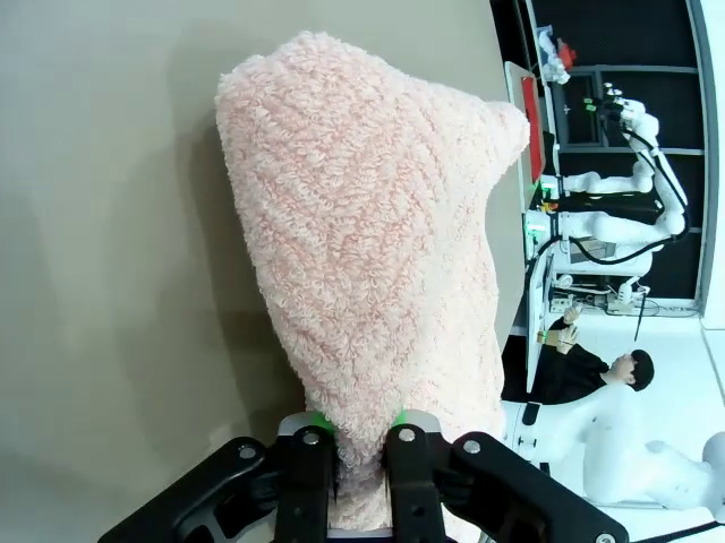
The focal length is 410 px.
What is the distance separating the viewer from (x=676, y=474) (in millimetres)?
524

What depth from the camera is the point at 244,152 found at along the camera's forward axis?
0.333 feet

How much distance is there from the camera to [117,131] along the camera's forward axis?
0.099m

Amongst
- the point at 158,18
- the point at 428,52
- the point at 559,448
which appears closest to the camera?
the point at 158,18

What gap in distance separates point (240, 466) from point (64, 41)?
0.410 ft

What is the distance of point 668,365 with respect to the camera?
120.40 inches

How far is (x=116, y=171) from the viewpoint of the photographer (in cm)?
10.0

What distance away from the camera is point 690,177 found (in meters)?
3.078

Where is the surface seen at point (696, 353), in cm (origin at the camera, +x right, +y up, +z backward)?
(328.0, -74.0, -302.5)

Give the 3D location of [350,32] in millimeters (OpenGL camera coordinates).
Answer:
(-6, 139, -204)

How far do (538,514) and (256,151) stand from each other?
0.367 ft

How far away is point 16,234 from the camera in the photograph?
7.5 cm

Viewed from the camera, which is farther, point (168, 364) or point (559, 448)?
point (559, 448)

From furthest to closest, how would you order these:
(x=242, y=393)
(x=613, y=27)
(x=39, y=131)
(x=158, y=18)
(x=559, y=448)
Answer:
(x=613, y=27) → (x=559, y=448) → (x=242, y=393) → (x=158, y=18) → (x=39, y=131)

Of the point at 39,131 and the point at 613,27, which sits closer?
the point at 39,131

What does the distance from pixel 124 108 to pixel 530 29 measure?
400.2 centimetres

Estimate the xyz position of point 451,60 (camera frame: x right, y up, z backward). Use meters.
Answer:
(0.089, 0.215, -0.361)

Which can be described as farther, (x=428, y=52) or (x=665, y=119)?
(x=665, y=119)

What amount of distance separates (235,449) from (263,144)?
0.265ft

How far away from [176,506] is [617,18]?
14.491ft

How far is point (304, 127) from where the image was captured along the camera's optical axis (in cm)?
10.2

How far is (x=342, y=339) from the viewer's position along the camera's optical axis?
111 mm

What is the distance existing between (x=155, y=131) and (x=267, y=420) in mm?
117
